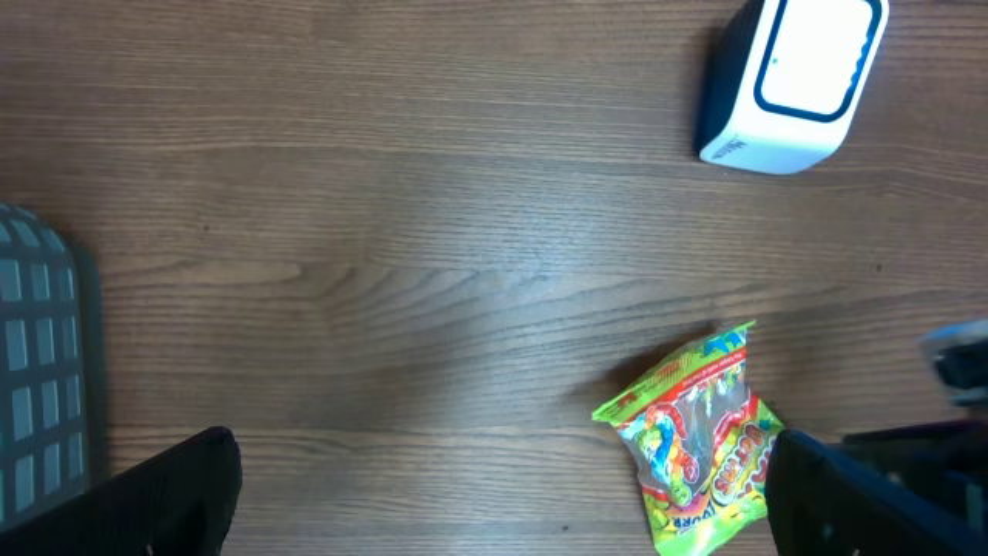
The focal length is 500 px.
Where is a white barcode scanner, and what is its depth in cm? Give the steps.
Position in the image: (797, 48)
Edge pixels: (712, 63), (858, 94)
Size in pixels = sqrt((858 - 712)**2 + (94 - 63)**2) = 149 px
Real size ~ 10.6 cm
Depth = focal length * real size / size in pixels = 500 * 10.6 / 149 = 35.6 cm
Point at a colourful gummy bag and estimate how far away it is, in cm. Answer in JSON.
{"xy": [698, 427], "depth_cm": 35.8}
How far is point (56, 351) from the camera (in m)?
0.293
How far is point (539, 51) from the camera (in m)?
0.399
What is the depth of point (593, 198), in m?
0.401
